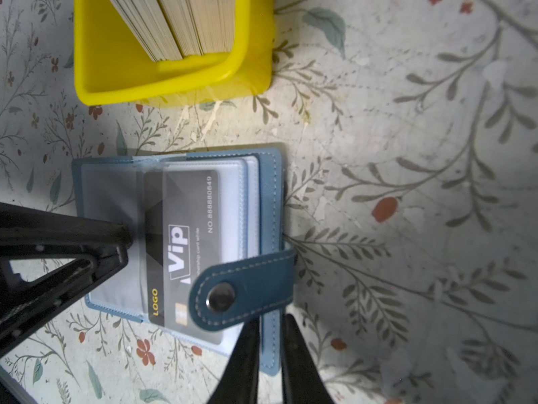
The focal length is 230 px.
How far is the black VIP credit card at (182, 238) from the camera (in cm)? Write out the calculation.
Actual size: about 8.0 cm
Opposite edges: (180, 171), (186, 334)
Size in pixels = sqrt((186 - 180)^2 + (334 - 171)^2) = 163 px
Distance from the camera = focal length * actual size / size in pixels = 230 * 8.0 / 163 = 11.3 cm
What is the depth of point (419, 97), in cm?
8.7
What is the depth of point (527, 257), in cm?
7.7
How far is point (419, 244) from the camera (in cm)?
8.9
